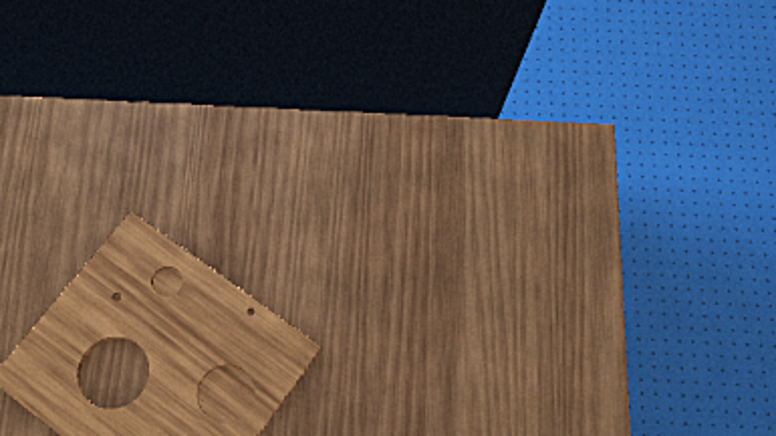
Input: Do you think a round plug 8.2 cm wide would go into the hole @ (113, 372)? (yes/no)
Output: No.
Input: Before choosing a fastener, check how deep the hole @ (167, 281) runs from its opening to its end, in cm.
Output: About 0.5 cm.
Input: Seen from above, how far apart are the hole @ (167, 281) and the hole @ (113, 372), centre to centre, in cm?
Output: About 7.9 cm.
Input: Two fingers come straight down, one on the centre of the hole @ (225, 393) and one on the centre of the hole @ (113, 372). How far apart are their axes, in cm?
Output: About 8.7 cm.
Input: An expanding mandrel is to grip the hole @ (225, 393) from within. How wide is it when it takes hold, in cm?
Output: About 4.3 cm.
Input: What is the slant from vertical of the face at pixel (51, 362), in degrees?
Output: About 90°.
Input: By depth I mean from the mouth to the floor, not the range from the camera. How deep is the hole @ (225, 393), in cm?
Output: About 0.6 cm.
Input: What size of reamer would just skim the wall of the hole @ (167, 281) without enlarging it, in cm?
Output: About 2.4 cm.
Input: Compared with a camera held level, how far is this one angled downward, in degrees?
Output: About 71°.
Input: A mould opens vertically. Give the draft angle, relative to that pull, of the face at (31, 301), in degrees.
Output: About 90°.
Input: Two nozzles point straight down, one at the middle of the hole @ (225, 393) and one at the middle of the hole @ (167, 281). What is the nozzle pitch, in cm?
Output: About 9.9 cm.
